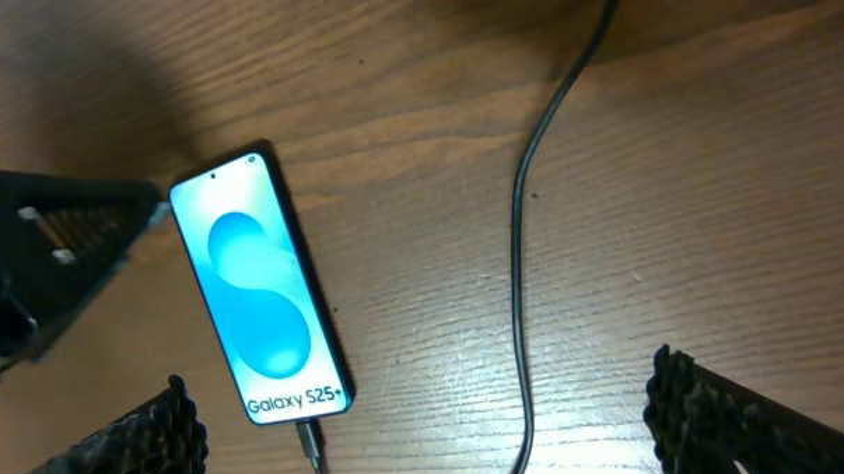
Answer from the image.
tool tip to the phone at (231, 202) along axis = 17.3 cm
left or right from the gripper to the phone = Left
